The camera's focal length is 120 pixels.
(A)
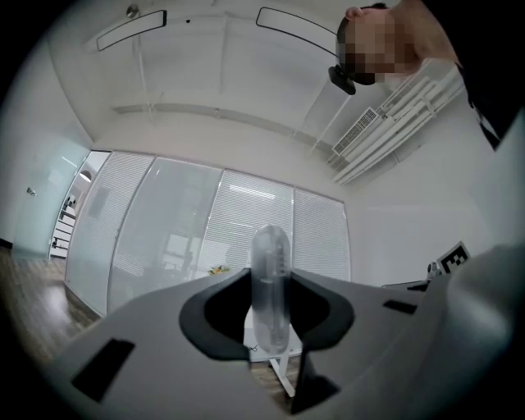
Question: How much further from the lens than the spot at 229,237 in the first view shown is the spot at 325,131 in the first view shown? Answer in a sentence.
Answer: The gap is 0.22 meters.

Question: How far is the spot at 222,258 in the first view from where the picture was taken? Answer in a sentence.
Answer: That's 1.16 meters.

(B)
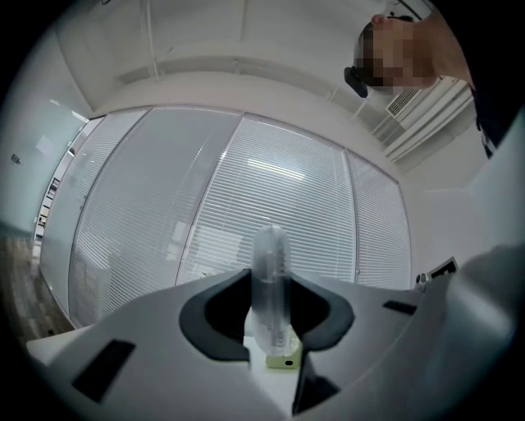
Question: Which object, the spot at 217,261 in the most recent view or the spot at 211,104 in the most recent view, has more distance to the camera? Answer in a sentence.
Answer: The spot at 211,104 in the most recent view is further away.

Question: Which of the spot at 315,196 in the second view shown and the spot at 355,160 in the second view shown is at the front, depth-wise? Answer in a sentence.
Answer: The spot at 315,196 in the second view shown is the nearer one.

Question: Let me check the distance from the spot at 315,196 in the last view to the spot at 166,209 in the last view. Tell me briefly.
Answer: Just about 0.89 meters.

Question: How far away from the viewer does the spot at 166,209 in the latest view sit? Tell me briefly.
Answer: Depth: 0.57 meters.

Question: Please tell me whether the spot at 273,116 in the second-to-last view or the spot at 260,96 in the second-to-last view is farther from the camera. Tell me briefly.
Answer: The spot at 273,116 in the second-to-last view.

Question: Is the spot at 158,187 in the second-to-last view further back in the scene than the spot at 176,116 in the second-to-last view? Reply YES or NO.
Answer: NO.

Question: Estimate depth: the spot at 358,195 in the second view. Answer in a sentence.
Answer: I'd say 0.84 meters.

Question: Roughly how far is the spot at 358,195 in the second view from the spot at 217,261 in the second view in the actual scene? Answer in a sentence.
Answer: I'd say 1.08 meters.

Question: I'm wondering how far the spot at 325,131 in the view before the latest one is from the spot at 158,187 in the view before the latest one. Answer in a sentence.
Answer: It's about 2.29 meters.

